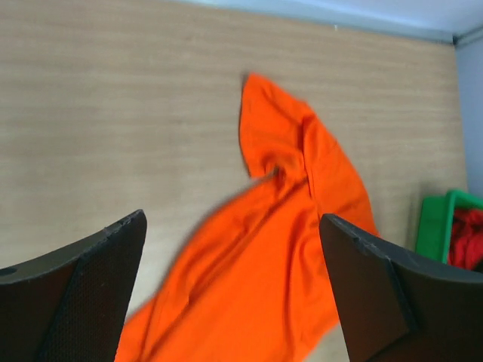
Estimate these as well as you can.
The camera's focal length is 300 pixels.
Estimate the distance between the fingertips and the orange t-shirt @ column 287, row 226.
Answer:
11.7 in.
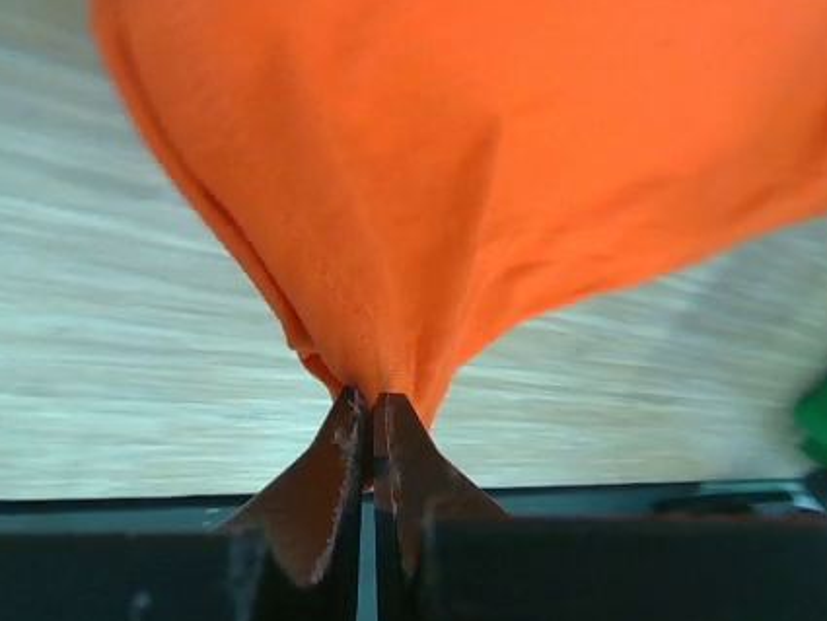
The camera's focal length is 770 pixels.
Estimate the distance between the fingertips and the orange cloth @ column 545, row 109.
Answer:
5.3 in.
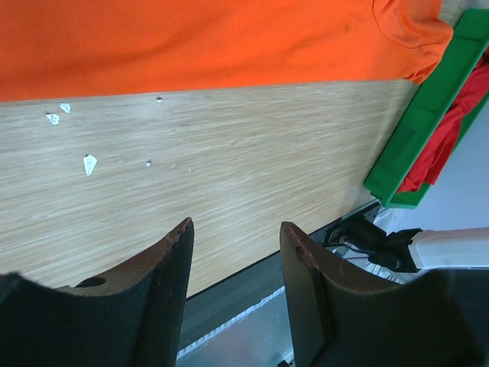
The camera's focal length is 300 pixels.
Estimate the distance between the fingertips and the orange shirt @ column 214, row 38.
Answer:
6.1 in.
